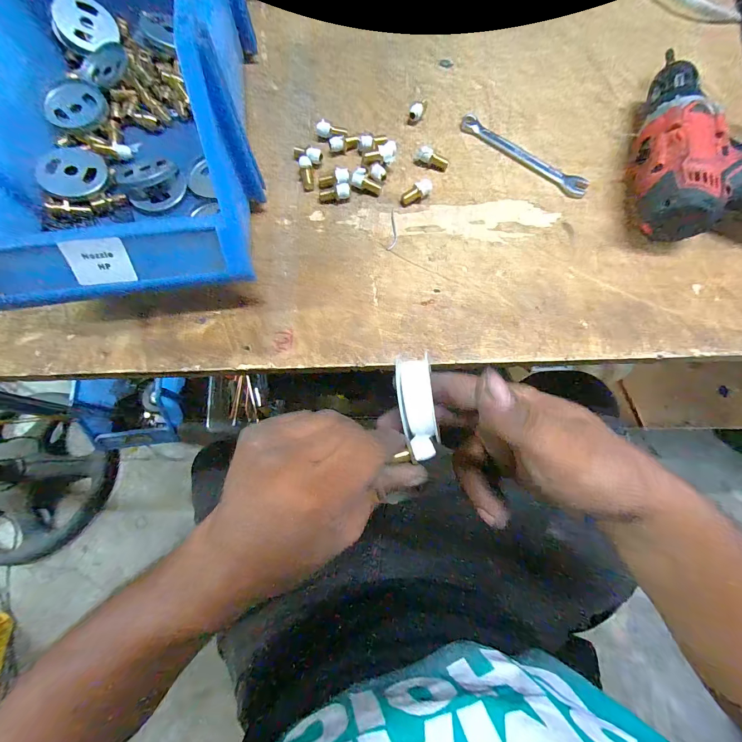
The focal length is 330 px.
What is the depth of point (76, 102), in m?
0.296
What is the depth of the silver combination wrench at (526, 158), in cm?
31.6
